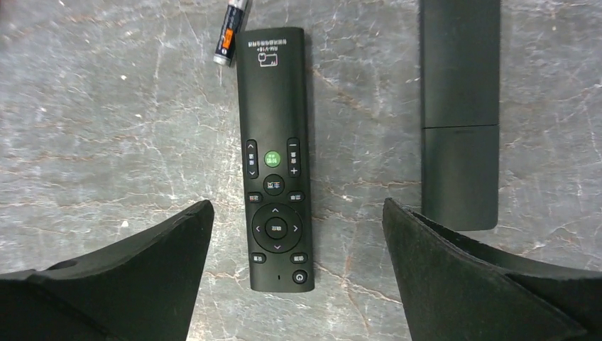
How far forward is the plain black remote control at x=461, y=106, measured from the fingertips along where the gripper points? Roughly is fine.
5 centimeters
Gripper needs to go left or right to reach the plain black remote control at x=461, y=106?
Right
